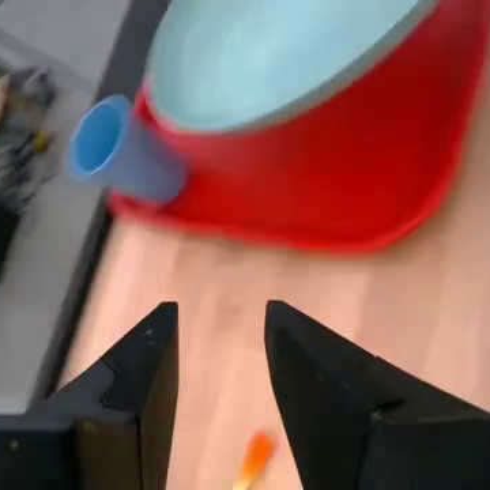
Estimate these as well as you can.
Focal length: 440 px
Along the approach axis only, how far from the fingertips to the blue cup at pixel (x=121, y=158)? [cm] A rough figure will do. 29 centimetres
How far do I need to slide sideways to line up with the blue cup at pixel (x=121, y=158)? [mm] left by 63 millimetres
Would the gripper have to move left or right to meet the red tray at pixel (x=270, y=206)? right
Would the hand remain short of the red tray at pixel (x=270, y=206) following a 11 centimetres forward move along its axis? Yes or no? yes
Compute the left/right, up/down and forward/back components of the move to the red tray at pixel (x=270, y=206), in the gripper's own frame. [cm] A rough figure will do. right by 6 centimetres / down by 4 centimetres / forward by 27 centimetres
